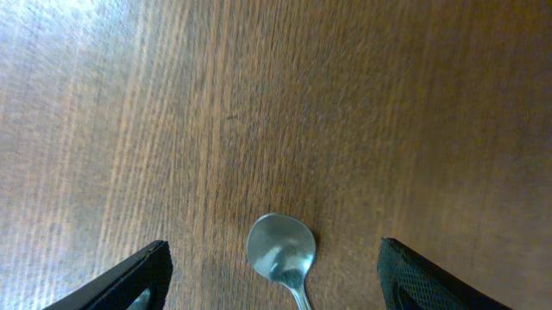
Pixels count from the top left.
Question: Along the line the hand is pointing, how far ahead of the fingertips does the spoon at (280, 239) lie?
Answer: 2.0 cm

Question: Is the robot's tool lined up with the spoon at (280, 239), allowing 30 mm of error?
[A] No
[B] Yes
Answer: B

